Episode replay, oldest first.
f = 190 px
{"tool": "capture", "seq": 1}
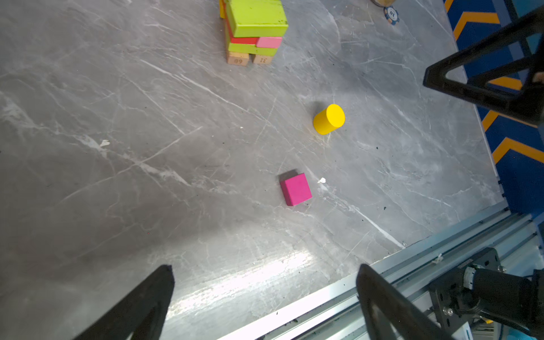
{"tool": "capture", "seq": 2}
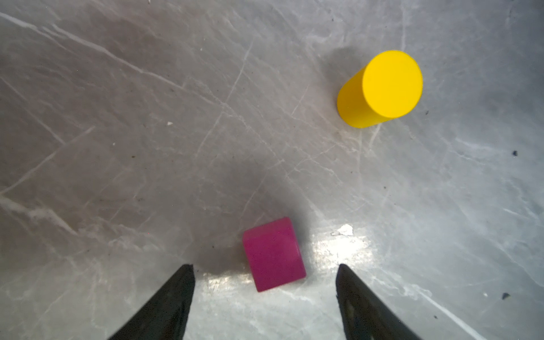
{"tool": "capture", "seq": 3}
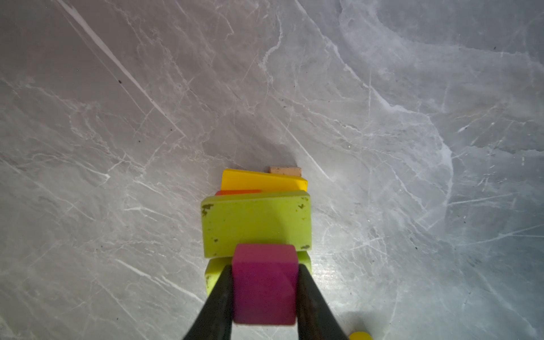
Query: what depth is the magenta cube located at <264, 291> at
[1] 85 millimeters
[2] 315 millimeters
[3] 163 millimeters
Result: [1]
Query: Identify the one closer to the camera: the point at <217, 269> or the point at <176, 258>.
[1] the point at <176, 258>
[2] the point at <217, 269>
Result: [2]
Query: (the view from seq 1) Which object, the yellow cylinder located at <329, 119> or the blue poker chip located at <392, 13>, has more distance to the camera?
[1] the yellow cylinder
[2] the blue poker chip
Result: [2]
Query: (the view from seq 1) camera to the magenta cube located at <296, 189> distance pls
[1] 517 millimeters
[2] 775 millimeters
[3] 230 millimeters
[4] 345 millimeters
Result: [3]
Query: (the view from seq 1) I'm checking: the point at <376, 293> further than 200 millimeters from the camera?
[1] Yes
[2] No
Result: [2]
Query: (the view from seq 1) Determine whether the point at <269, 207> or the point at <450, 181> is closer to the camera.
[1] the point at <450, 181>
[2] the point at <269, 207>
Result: [2]
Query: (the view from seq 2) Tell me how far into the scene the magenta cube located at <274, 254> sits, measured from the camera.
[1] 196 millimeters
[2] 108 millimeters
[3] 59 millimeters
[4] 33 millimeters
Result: [2]
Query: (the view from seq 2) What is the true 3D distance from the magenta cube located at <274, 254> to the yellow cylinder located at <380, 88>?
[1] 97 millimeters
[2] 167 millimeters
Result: [1]
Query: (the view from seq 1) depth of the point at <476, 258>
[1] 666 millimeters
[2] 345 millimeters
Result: [2]
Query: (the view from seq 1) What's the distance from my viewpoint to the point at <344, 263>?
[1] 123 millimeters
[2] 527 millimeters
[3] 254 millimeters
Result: [3]
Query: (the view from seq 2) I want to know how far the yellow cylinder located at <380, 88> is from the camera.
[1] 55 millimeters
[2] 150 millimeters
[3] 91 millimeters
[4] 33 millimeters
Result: [3]
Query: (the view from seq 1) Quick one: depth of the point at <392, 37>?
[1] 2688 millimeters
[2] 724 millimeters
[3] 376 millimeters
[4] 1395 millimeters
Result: [3]
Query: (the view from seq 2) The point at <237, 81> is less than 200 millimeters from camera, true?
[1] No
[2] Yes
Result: [2]
